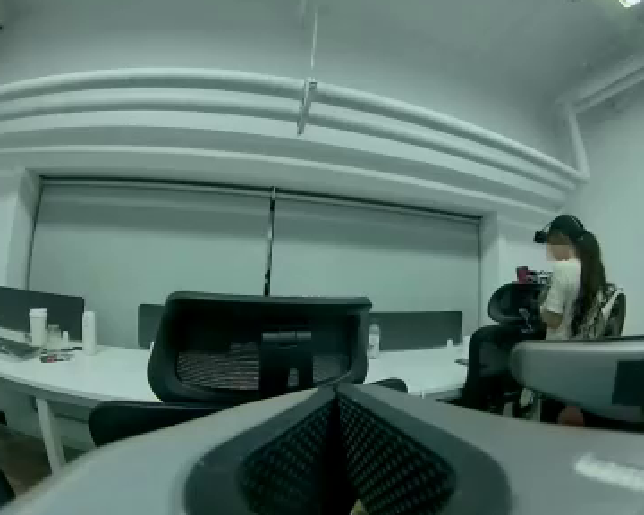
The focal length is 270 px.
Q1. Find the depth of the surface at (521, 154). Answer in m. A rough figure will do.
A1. 1.39 m

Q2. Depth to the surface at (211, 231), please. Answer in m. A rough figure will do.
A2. 1.62 m

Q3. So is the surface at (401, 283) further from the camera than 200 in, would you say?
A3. No

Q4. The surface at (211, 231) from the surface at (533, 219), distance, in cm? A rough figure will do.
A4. 264 cm

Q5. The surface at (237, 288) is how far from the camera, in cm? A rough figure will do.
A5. 163 cm

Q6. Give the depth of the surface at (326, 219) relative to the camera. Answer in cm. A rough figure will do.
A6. 181 cm

